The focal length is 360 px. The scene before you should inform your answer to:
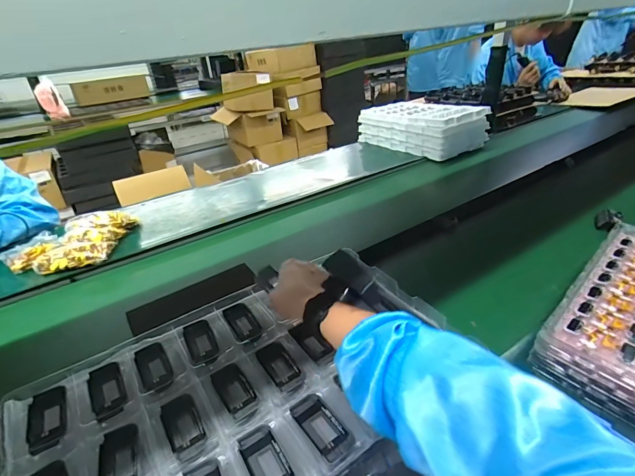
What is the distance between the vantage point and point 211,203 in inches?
41.70

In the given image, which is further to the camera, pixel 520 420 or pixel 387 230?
pixel 387 230

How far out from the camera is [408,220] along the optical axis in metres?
1.223

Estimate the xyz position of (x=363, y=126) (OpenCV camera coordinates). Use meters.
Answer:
(0.190, -0.460, 1.491)

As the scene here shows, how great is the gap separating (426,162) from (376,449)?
1.110 m

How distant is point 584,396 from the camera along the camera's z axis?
1.480 ft

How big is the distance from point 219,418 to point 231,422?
0.044ft

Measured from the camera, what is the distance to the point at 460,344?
29.8cm

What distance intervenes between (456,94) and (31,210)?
151.5 centimetres

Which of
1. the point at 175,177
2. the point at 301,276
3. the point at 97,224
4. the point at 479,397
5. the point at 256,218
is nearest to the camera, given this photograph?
the point at 479,397

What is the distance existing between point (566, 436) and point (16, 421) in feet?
1.706

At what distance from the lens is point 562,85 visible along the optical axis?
210.4cm

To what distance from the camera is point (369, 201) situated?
1.138 metres

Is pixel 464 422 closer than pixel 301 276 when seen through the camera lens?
Yes

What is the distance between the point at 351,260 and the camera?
0.380m

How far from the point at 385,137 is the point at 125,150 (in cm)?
185.9

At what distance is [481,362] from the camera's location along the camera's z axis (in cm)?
26.9

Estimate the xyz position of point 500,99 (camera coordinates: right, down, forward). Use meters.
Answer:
(0.796, -0.605, 1.576)

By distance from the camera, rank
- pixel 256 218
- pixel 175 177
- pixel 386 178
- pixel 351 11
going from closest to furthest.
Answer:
pixel 351 11 → pixel 256 218 → pixel 386 178 → pixel 175 177

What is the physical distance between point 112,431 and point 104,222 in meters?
0.634

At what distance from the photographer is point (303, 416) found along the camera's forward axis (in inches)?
15.52

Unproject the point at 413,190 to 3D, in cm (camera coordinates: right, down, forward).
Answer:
(32.2, -16.1, 121.4)

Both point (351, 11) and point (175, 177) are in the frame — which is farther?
point (175, 177)
